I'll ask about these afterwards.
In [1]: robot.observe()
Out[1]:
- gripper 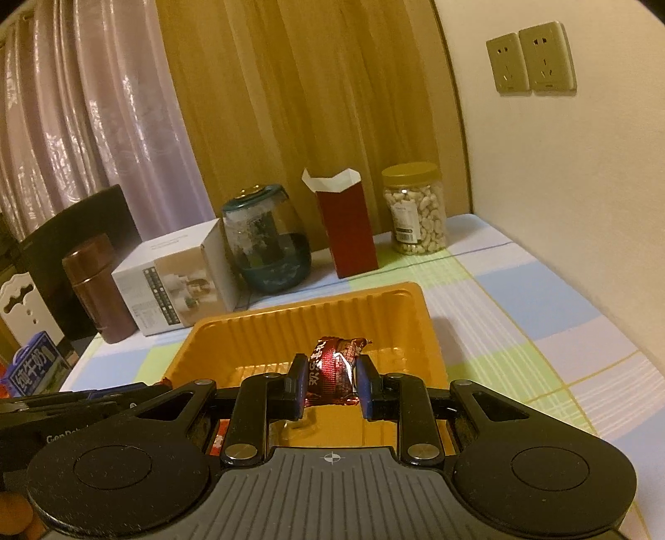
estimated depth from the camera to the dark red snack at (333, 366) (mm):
134
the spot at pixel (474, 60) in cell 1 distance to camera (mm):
373
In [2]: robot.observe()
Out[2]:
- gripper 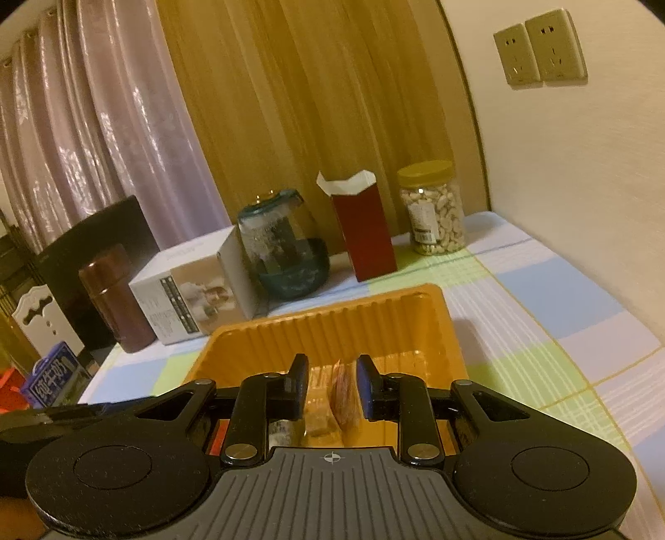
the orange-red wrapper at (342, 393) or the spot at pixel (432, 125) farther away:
spot at pixel (432, 125)
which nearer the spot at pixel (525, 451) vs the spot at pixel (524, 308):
spot at pixel (525, 451)
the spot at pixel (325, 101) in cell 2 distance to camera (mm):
466
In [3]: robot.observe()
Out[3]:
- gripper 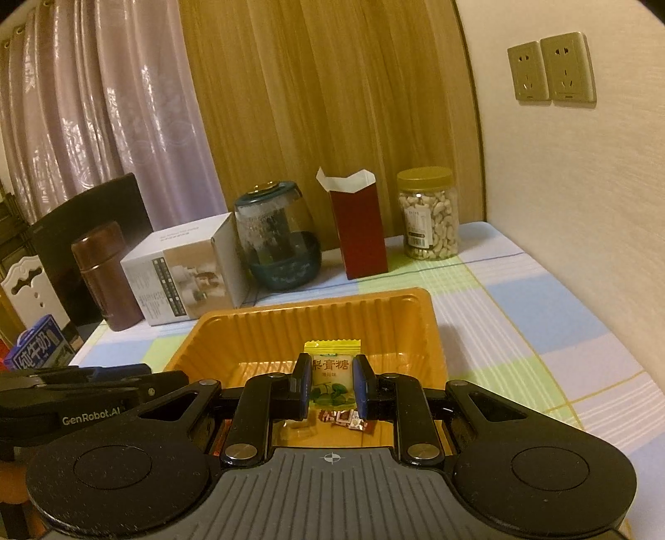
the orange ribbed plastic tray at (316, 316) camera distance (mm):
331
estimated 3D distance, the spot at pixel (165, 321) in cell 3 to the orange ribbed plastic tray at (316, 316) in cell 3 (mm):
313
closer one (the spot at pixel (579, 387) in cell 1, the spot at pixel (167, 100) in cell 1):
spot at pixel (579, 387) in cell 1
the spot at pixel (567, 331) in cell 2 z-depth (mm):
258
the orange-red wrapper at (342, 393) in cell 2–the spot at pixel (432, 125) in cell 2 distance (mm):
471
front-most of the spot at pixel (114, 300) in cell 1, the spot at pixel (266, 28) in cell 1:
spot at pixel (266, 28) in cell 1
